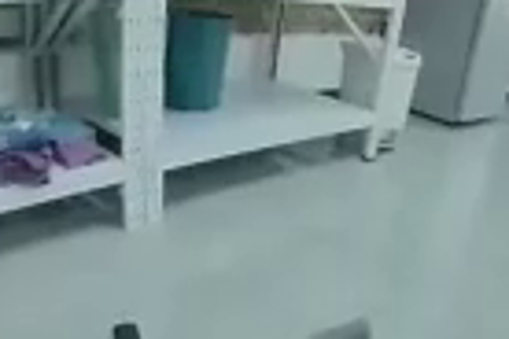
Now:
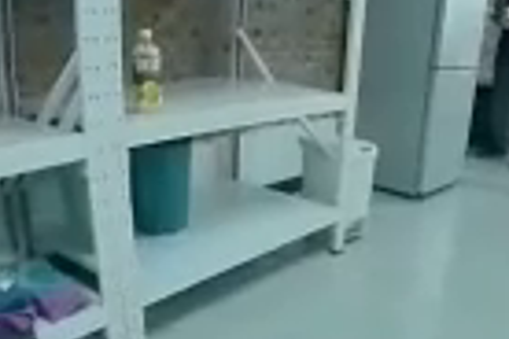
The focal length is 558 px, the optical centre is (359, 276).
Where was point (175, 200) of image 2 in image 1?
[208, 80]
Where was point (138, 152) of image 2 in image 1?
[176, 11]
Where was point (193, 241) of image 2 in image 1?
[223, 121]
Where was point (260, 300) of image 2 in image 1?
[284, 190]
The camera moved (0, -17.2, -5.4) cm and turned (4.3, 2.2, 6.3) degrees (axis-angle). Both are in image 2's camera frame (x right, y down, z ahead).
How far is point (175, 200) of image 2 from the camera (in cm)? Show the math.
In image 1: (208, 80)
Lens distortion: too large to triangulate
Depth ≈ 154.2 cm
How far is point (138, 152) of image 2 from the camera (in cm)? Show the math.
In image 1: (176, 11)
Lens distortion: too large to triangulate
Depth ≈ 144.0 cm
